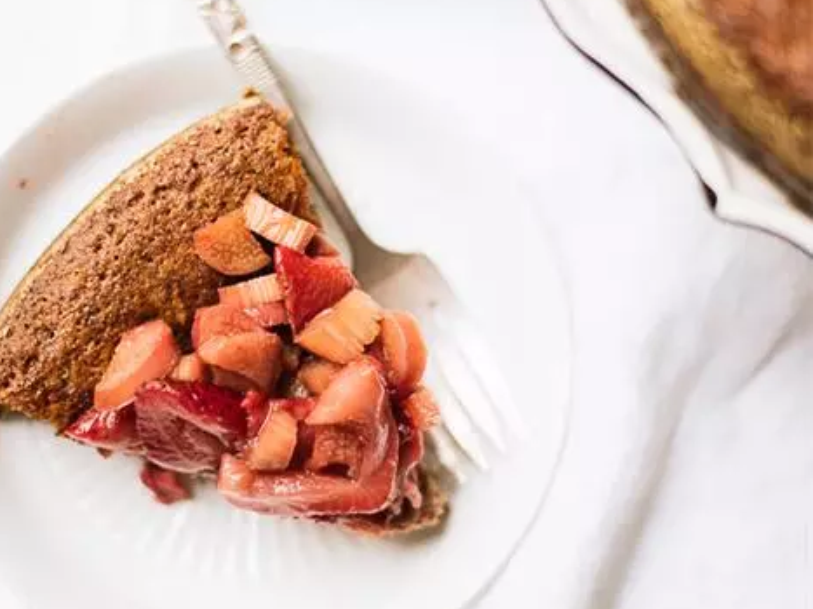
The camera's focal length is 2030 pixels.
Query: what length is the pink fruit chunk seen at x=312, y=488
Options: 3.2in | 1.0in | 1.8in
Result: 1.8in
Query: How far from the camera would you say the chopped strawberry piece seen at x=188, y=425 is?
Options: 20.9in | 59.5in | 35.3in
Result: 20.9in
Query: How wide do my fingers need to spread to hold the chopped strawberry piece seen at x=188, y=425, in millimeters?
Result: 23mm
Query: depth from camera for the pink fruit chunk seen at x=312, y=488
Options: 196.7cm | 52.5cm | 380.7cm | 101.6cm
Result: 52.5cm
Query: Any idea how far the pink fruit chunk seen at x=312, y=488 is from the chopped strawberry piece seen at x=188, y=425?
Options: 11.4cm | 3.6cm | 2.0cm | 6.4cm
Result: 3.6cm
